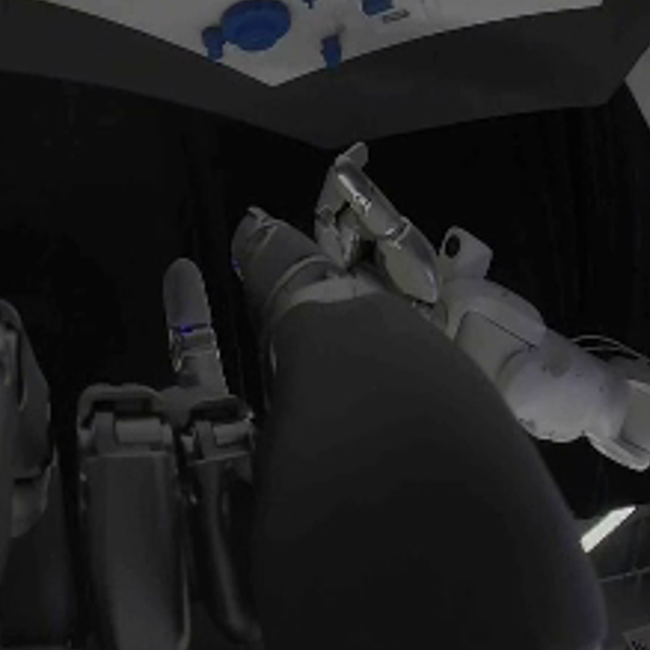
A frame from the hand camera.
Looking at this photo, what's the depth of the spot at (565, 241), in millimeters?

1149mm

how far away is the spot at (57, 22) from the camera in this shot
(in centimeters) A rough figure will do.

24cm

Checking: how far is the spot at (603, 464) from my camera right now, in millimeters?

1177mm

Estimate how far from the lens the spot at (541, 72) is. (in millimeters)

479mm

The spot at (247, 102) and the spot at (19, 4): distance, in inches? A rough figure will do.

13in

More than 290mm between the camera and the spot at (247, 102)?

yes

